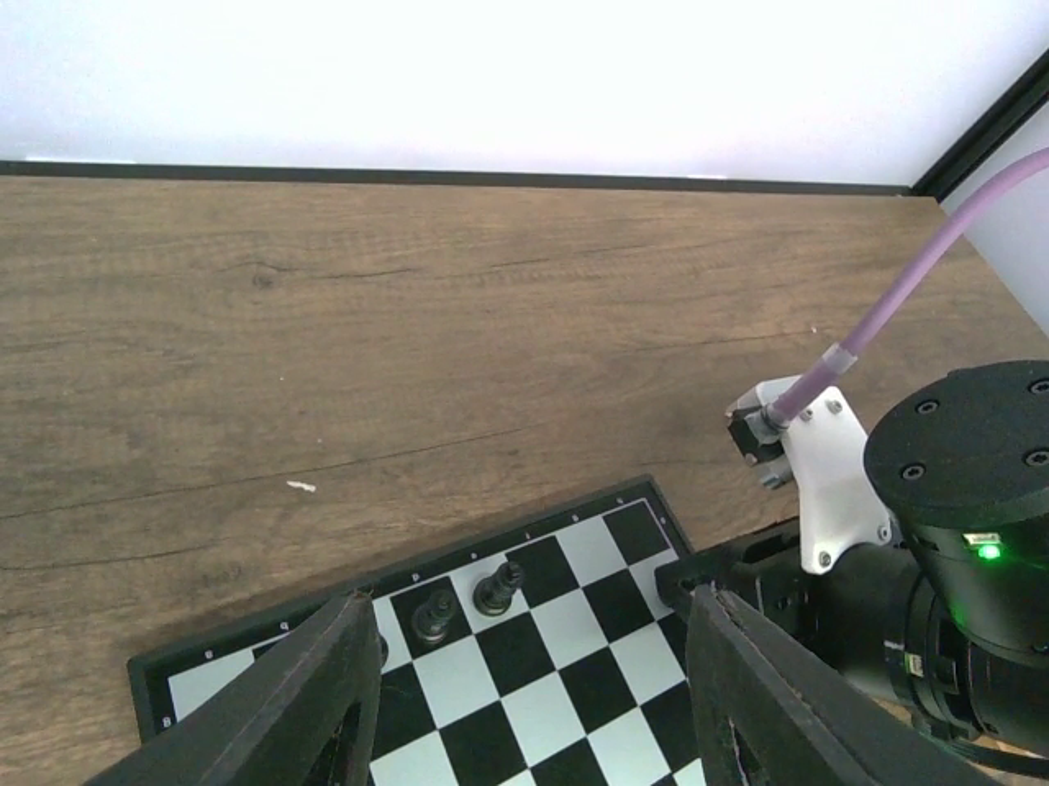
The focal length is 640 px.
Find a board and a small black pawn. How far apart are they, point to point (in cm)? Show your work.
Board: pixel (554, 691), depth ≈ 30.7 cm
Small black pawn: pixel (431, 621), depth ≈ 29.7 cm
Difference across the image ≈ 6.9 cm
Depth difference = 30.7 - 29.7 = 1.0 cm
Straight-line distance = √(difference across the image² + depth difference²) = √(6.9² + 1.0²) = 7.0 cm
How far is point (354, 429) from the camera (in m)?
0.369
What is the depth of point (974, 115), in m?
0.709
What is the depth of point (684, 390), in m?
0.462
